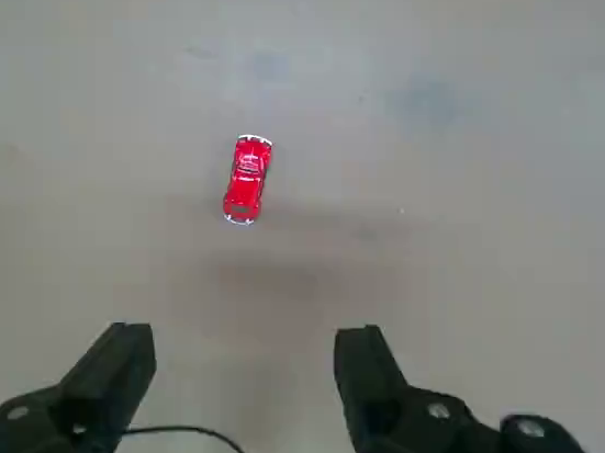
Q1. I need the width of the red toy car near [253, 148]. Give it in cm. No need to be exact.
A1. It measures about 4 cm.

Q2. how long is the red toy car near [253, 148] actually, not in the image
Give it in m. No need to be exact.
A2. That's around 0.12 m.

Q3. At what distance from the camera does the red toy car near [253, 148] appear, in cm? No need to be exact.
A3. About 53 cm from the camera.

